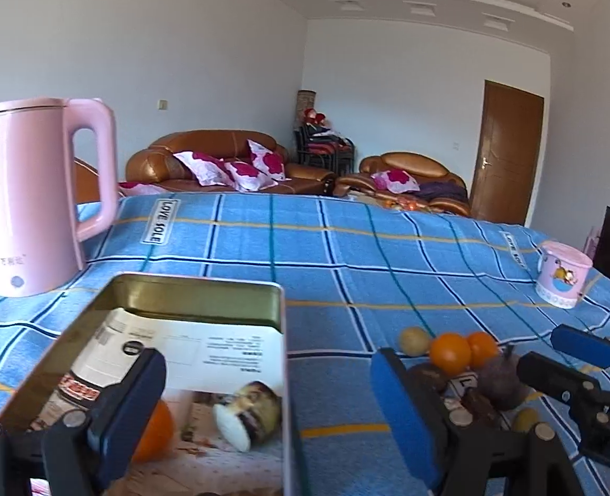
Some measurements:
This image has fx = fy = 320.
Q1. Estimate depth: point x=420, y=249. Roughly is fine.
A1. 48cm

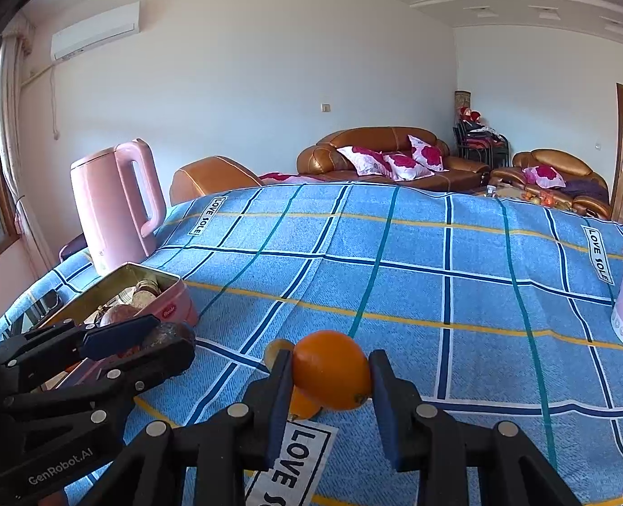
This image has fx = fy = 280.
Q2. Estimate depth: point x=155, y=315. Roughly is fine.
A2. 21cm

